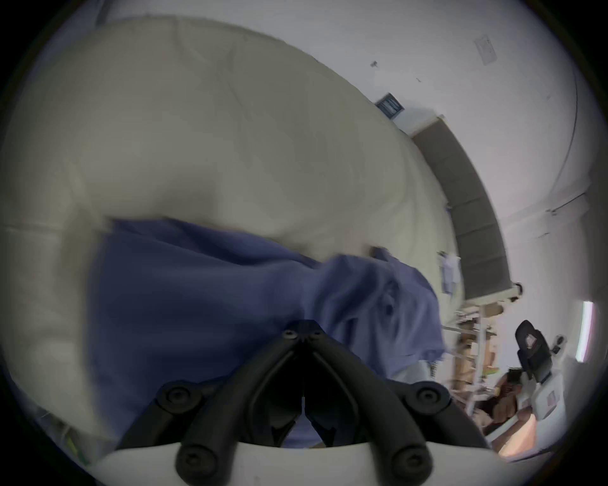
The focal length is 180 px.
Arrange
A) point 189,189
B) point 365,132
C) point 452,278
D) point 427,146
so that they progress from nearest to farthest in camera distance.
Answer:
point 189,189 < point 365,132 < point 452,278 < point 427,146

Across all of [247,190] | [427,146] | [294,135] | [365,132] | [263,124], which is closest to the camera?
[247,190]

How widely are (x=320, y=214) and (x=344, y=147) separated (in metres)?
0.162

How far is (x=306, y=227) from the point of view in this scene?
0.164 m

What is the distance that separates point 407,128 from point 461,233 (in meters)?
0.849

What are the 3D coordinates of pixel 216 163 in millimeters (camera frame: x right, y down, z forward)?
(-71, -65, 125)

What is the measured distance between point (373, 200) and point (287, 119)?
0.574 ft

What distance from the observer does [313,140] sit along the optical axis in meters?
0.213

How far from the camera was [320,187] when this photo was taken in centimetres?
19.2

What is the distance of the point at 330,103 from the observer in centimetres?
30.7

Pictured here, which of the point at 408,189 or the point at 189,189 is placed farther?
the point at 408,189

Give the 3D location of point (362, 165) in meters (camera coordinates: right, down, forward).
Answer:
(0.101, -0.135, 0.282)

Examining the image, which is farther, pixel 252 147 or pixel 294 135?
pixel 294 135

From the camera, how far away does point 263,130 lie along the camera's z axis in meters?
0.166

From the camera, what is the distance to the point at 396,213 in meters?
0.319

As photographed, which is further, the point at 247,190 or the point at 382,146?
the point at 382,146

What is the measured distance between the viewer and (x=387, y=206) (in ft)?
0.982

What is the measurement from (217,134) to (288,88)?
19.6 cm

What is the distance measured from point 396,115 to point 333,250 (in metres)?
1.296

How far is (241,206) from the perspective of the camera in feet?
0.429

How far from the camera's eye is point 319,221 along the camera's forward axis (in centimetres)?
17.7

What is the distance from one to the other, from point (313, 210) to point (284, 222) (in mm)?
38

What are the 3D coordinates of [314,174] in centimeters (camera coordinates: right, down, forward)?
(1.1, -7.8, 19.2)
